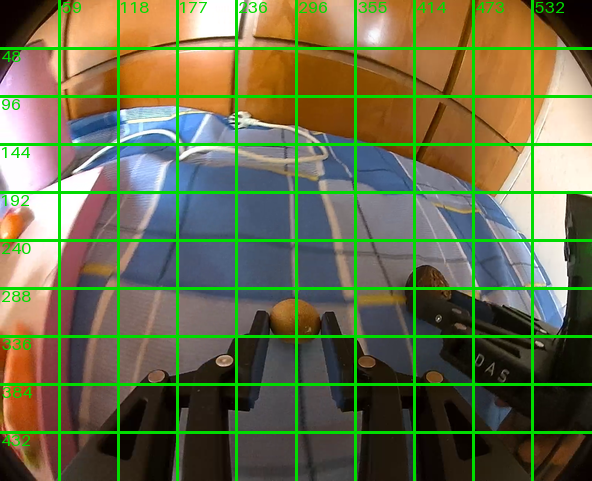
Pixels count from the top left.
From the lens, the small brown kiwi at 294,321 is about 10.6 cm away.
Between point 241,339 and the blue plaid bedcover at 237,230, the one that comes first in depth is point 241,339.
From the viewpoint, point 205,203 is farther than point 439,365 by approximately 5.4 cm.
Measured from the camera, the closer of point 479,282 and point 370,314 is point 370,314.
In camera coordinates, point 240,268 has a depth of 15.5 cm.
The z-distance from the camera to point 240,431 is 8.8 cm.
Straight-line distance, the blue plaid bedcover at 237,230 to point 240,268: 3.7 cm.
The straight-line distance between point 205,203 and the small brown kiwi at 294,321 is 13.4 cm.
